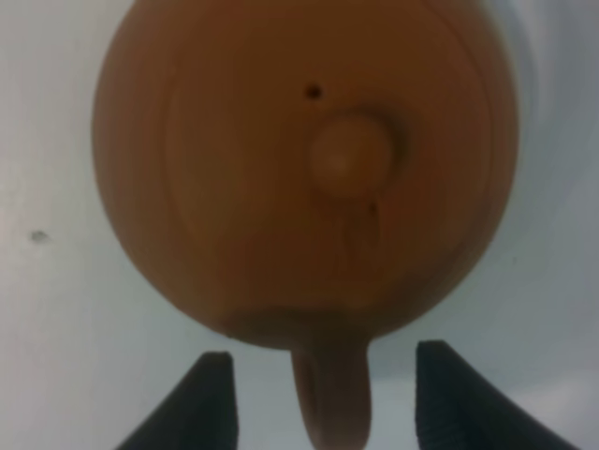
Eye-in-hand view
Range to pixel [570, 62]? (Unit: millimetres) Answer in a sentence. Its depth is about 159 millimetres.
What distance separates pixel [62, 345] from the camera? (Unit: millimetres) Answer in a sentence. I'd estimate 173 millimetres.
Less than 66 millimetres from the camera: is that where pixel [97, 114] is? no
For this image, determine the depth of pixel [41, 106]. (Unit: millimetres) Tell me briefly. Around 142 millimetres.
